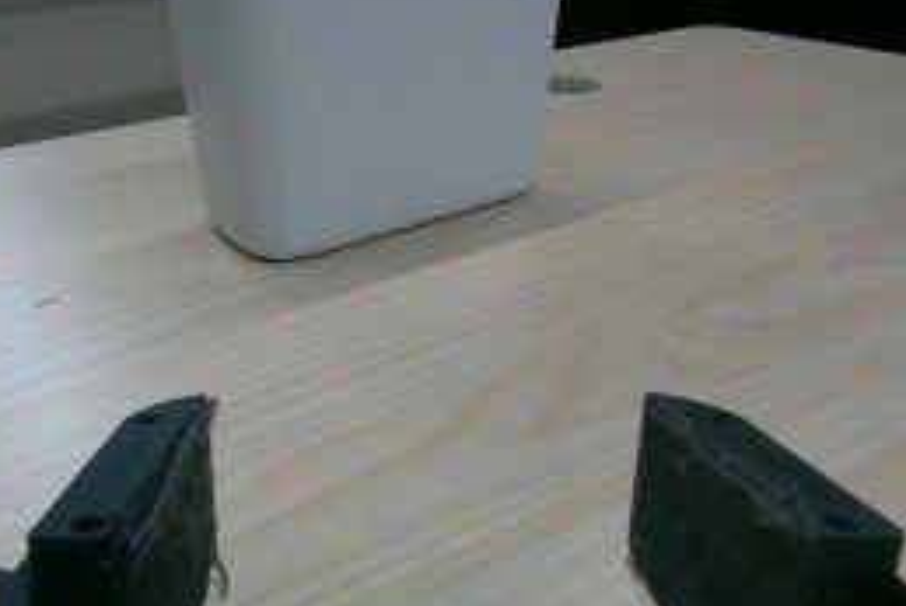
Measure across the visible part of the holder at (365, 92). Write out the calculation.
Actual size: about 14.4 cm
Edge pixels: (190, 117), (543, 117)
Apparent size = 543 - 190 = 353 px
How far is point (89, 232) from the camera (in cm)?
32.3
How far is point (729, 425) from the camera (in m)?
0.088
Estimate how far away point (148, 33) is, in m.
1.489
